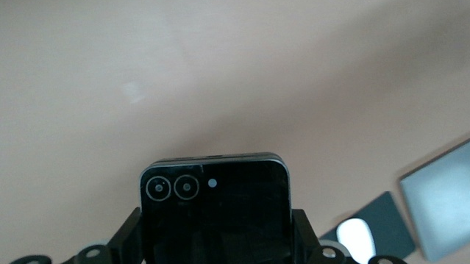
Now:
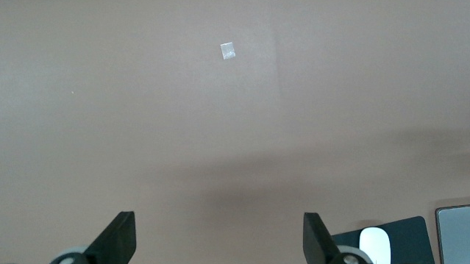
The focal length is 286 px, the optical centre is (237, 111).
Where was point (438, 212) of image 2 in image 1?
[401, 181]
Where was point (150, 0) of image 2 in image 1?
[0, 58]
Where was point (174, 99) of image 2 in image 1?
[88, 172]
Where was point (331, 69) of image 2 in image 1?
[261, 76]
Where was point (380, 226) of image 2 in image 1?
[354, 216]
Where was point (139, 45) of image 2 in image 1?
[11, 122]
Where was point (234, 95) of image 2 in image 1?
[160, 142]
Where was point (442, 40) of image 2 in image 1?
[365, 9]
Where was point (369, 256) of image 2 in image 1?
[352, 247]
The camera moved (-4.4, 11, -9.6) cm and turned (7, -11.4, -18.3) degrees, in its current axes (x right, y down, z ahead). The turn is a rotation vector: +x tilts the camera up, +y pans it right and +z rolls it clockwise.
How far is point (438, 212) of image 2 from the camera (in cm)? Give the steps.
Same point in image 1: (401, 181)
Lens distortion: small
Corrected for the turn = (401, 181) rotated by (-7, 11.4, 18.3) degrees = (454, 302)
Shift in y = 302 - 212 = 90 px
Pixels from centre = 302 - 111 = 191 px
Depth = (focal length · move down - pixels from centre · move ahead) / shift = (286 · 11 - 191 · (-9.6)) / 90 = (3146 - (-1833.6)) / 90 = 4979.6 / 90 = 55.3 cm
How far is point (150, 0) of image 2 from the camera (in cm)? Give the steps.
Same point in image 1: (0, 58)
Lens distortion: small
Corrected for the turn = (0, 58) rotated by (-7, 11.4, 18.3) degrees = (105, 44)
Shift in x = 105 - 150 = -45 px
Pixels from centre = 105 - 237 = -132 px
Depth = (focal length · move right - pixels from centre · move ahead) / shift = (286 · (-4.4) - (-132) · (-9.6)) / (-45) = (-1258.4 - 1267.2) / (-45) = -2525.6 / (-45) = 56.1 cm
